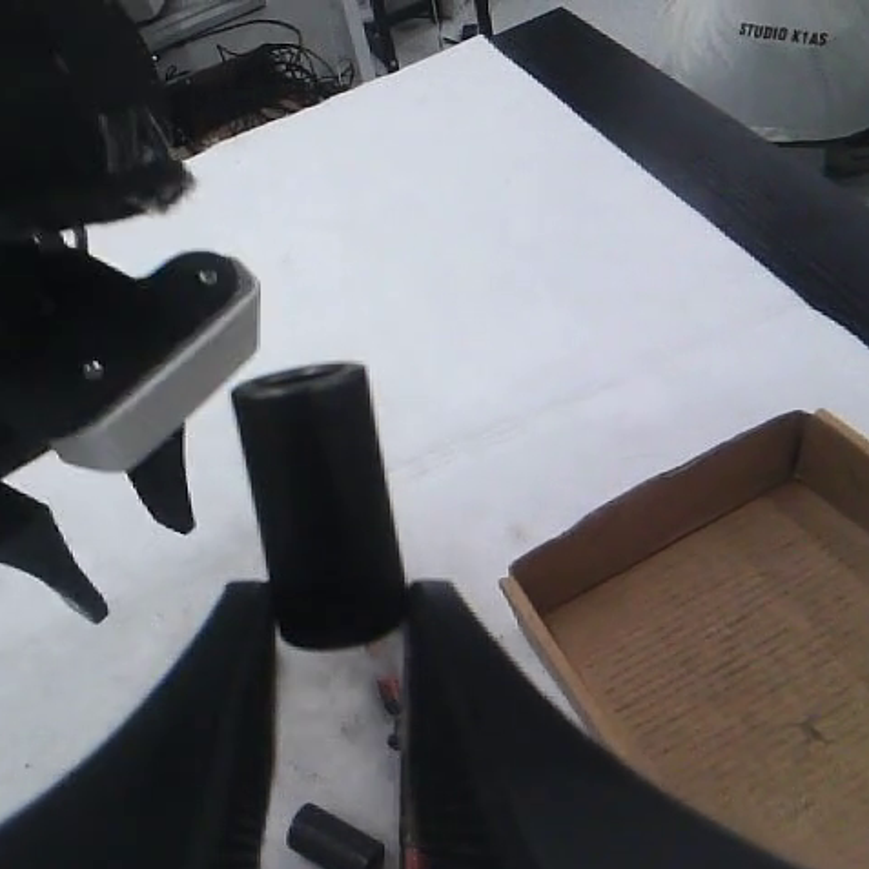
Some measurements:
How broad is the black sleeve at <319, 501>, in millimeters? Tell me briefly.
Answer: The span of the black sleeve at <319, 501> from edge to edge is 17 mm.
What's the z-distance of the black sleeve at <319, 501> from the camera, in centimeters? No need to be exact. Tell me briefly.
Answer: Along the camera's viewing axis, the black sleeve at <319, 501> is 11 cm out.
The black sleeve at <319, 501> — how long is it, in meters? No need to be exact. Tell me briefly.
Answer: Physically, the black sleeve at <319, 501> is about 0.04 m in length.
